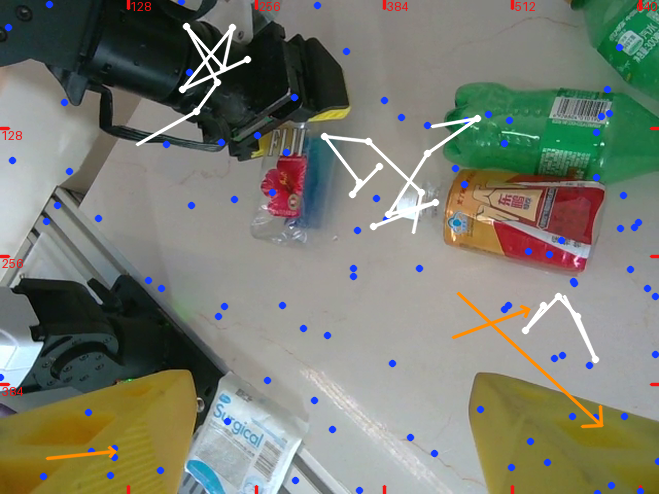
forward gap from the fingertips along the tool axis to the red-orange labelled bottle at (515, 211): 17.1 cm.
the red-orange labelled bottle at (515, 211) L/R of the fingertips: Right.
